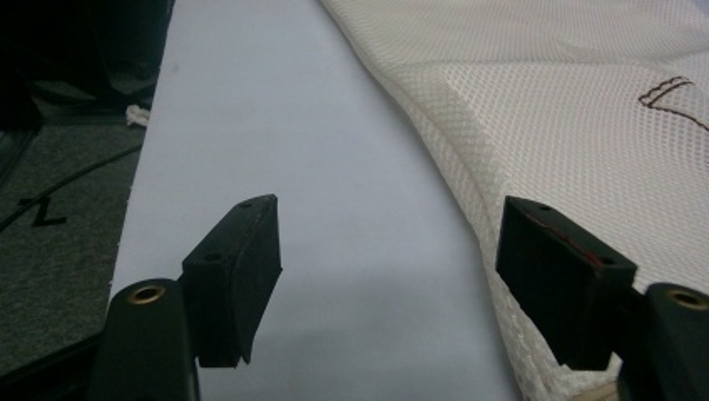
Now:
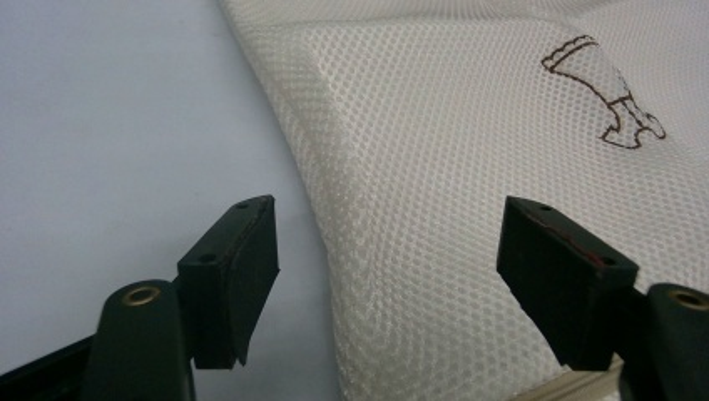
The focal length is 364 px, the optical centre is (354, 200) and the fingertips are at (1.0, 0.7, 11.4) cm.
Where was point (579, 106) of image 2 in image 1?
[682, 135]
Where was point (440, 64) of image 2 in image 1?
[549, 96]
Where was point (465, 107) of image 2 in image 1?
[574, 132]
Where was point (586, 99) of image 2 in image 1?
[689, 129]
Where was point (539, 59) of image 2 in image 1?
[636, 97]
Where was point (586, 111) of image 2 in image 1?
[690, 139]
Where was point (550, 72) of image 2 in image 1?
[649, 108]
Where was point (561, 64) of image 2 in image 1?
[658, 100]
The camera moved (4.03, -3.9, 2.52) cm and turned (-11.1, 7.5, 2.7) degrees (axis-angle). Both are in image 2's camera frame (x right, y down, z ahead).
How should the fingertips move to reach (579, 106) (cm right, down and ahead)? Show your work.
Same point in image 1: (682, 135)
Lens distortion: small
Without the rotation = (682, 135) rotated by (11.1, -7.5, -2.7) degrees = (615, 55)
Disparity in y = 55 − 106 = -51 px
Pixels from centre = 55 − 200 = -145 px
Depth = (focal length × move down − pixels from centre × move ahead) / disparity = (364 × (-3.9) − (-145) × 2.52) / (-51) = (-1419.6 − (-365.4)) / (-51) = -1054.2 / (-51) = 20.7 cm
Right of the camera ≈ 12.9 cm
Down from the camera ≈ -5.5 cm
Offset = (right, down, depth) − fingertips = (12.9, -5.5, 20.7) − (1.0, 0.7, 11.4) = (11.9, -6.2, 9.3) cm
Is that point where the fingertips would close? no
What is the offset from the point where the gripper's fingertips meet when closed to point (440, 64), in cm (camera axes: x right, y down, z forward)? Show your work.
Same point in image 1: (549, 96)
Lens distortion: small
Without the rotation = (549, 96) rotated by (11.1, -7.5, -2.7) degrees = (497, 15)
Disparity in x = 497 − 440 = 57 px
Pixels from centre = 497 − 354 = 143 px
Depth = (focal length × move right − pixels from centre × move ahead) / disparity = (364 × 4.03 − 143 × 2.52) / 57 = (1466.92 − 360.36) / 57 = 1106.56 / 57 = 19.4 cm
Right of the camera = (x − centre x) × depth / focal length = (440 − 354) × 19.4 / 364 = 4.6 cm
Down from the camera = (y − centre y) × depth / focal length = (64 − 200) × 19.4 / 364 = -7.2 cm
Offset = (right, down, depth) − fingertips = (4.6, -7.2, 19.4) − (1.0, 0.7, 11.4) = (3.6, -7.9, 8.0) cm
Is that point where the fingertips would close? no
